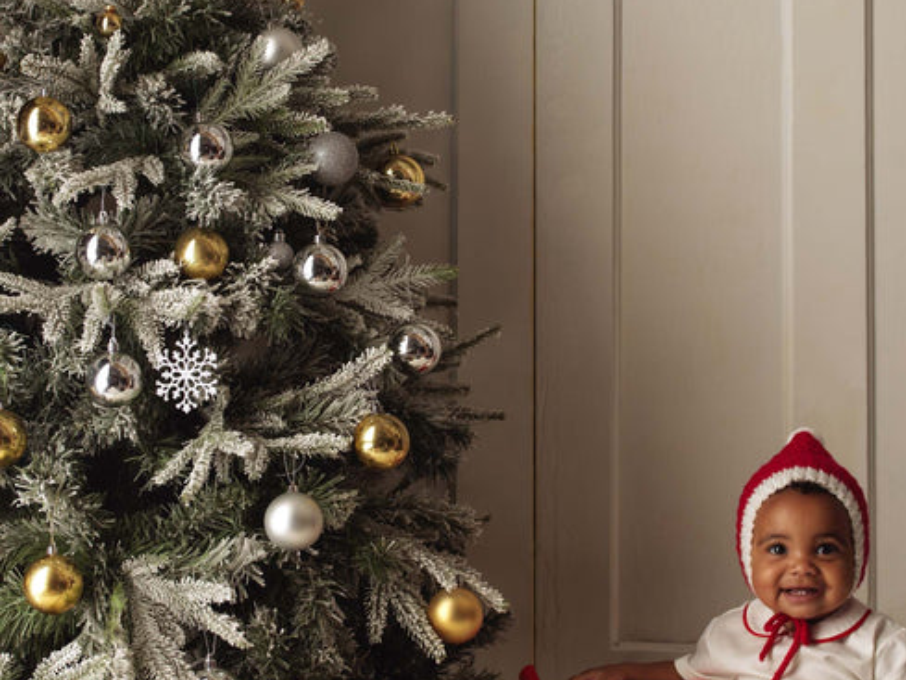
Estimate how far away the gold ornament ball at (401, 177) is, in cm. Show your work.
Edges: (403, 153), (403, 206)
Physical size ≈ 6.5 cm
Size in pixels = 206 − 153 = 53 px
Focal length ≈ 1200 px
Distance from the camera = focal length × physical size / size in pixels = 1200 × 6.5 / 53 = 147.2 cm
